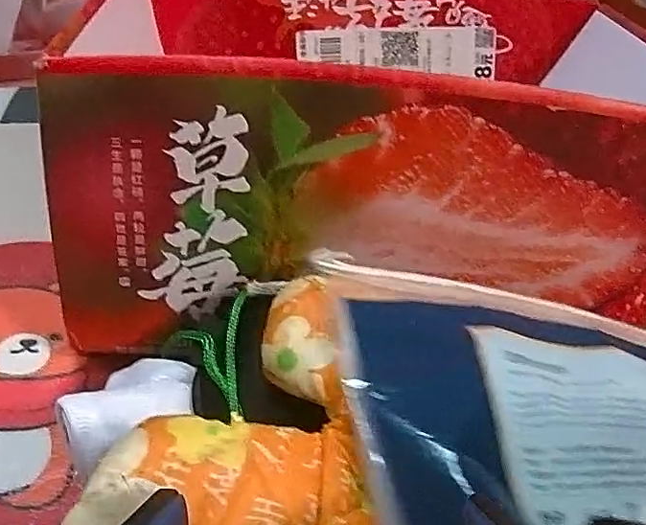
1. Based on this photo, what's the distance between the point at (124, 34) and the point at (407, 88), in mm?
Close to 162 mm.
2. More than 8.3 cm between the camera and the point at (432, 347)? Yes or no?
Yes
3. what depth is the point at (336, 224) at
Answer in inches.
Somewhere near 9.7 in.
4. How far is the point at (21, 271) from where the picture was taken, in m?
I'd estimate 0.324 m.
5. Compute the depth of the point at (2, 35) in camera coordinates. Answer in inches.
It's 23.5 in away.
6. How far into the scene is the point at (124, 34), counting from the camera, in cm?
Estimated at 31.8 cm.
